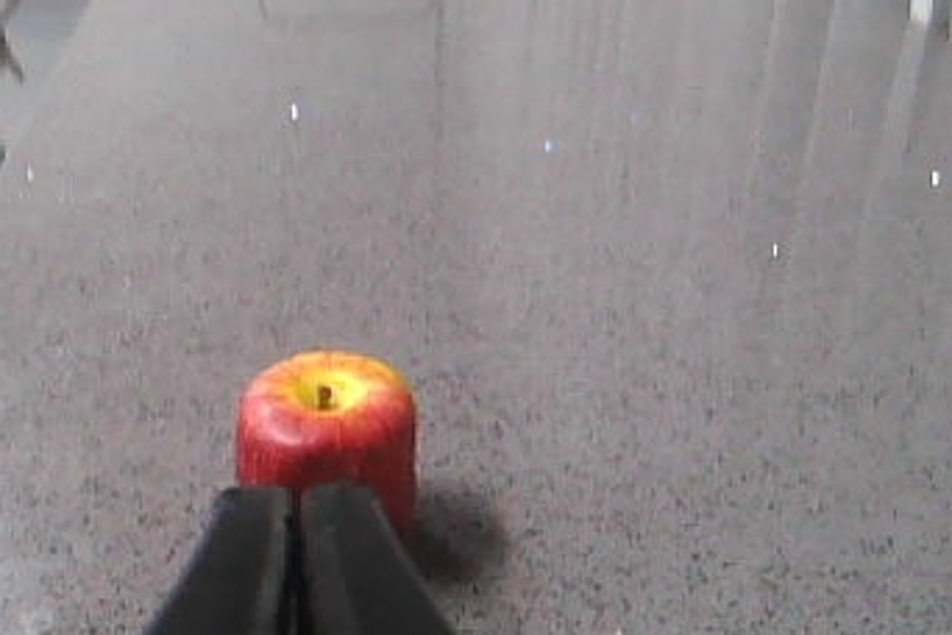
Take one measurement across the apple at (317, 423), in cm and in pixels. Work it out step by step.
Physical span: about 6.2 cm
Edge pixels: (241, 401), (414, 452)
Span in the image = sqrt((414 - 241)^2 + (452 - 401)^2) = 180 px
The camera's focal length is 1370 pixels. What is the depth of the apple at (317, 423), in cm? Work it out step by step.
Depth = focal length * physical span / span in the image = 1370 * 6.2 / 180 = 47.2 cm
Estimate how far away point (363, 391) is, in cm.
48.1
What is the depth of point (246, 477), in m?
0.475
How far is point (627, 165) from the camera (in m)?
0.818
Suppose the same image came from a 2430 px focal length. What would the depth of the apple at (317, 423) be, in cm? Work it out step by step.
Depth = focal length * physical span / span in the image = 2430 * 6.2 / 180 = 83.7 cm
